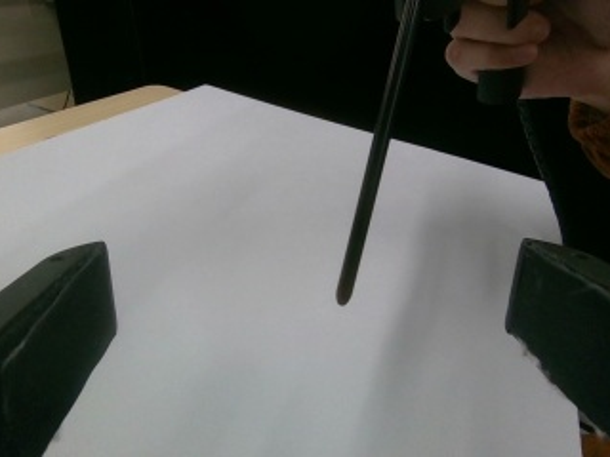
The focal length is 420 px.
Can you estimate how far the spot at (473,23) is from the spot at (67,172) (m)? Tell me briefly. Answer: Straight-line distance, the spot at (67,172) to the spot at (473,23): 0.343 m.
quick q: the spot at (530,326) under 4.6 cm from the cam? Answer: no
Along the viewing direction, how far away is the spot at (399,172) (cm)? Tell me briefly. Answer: From the viewpoint of this photo, the spot at (399,172) is 47.4 cm away.
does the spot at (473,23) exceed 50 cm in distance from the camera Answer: no
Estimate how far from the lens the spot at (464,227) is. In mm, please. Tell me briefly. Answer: Looking through the camera, the spot at (464,227) is about 397 mm away.
